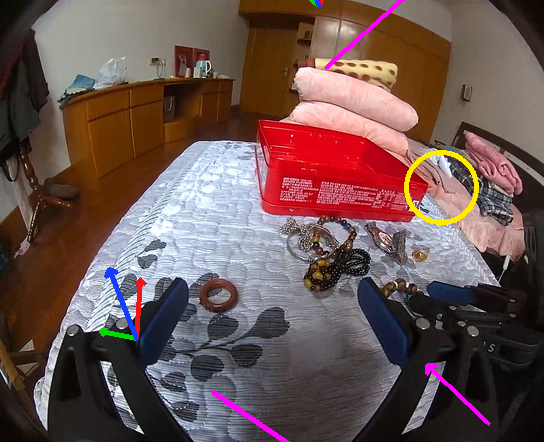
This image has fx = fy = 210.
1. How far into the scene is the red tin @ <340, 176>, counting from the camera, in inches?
about 8.8 inches
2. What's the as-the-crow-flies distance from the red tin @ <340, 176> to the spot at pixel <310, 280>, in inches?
about 4.8 inches
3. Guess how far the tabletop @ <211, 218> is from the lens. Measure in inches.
about 8.8 inches
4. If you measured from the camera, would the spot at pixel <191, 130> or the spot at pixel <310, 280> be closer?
the spot at pixel <310, 280>
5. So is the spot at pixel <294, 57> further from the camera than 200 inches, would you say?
no
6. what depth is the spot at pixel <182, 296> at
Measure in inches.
about 3.8 inches
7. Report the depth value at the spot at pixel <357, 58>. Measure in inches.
about 91.3 inches
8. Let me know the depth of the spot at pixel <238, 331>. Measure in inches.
about 5.1 inches
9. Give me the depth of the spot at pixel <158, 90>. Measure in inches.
about 49.7 inches
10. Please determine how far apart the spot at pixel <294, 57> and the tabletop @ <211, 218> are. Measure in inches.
about 153.7 inches
